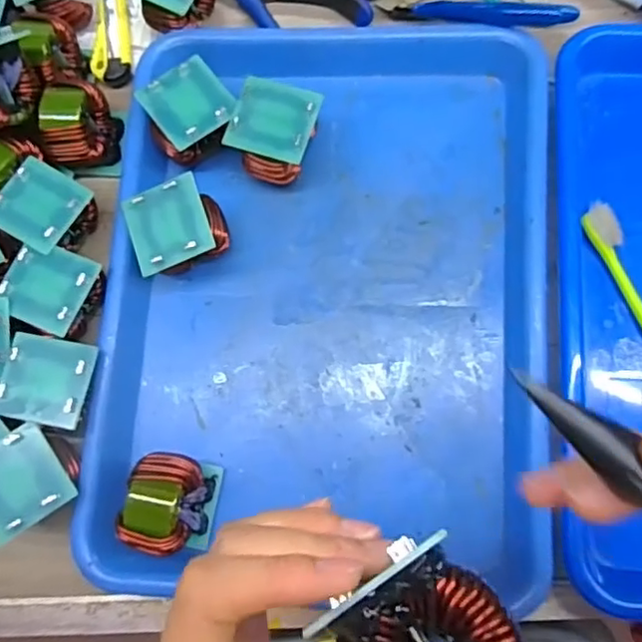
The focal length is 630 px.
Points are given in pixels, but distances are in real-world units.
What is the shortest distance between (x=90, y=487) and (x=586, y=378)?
281mm

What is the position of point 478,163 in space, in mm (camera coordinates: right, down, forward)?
(95, -95, 379)

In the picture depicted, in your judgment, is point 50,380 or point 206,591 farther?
point 50,380

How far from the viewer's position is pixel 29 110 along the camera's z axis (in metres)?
0.363

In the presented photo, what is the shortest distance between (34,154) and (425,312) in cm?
24.8

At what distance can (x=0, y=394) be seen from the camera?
0.328 meters

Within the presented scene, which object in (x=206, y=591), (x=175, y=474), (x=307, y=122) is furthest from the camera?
(x=307, y=122)

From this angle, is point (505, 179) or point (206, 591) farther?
point (505, 179)

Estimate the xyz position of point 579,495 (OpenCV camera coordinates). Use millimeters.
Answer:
(65, 44, 158)

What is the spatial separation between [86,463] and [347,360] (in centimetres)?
15.4

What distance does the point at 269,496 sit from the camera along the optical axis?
350 mm

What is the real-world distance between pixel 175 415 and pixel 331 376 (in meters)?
0.093

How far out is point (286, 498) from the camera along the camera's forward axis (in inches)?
13.72

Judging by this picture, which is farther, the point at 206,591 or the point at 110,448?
the point at 110,448

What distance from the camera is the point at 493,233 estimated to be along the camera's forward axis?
370 millimetres

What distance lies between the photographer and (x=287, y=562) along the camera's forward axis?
161 mm

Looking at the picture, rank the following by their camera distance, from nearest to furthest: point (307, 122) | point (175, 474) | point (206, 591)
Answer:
point (206, 591) → point (175, 474) → point (307, 122)

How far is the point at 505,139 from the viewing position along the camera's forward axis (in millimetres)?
381

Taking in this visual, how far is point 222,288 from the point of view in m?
0.380

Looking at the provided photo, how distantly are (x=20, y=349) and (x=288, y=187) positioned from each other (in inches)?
7.06

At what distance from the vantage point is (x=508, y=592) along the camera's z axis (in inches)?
12.39

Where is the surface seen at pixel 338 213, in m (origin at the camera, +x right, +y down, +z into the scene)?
(0.011, -0.066, 0.383)

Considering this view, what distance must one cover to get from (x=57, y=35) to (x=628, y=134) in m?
0.355
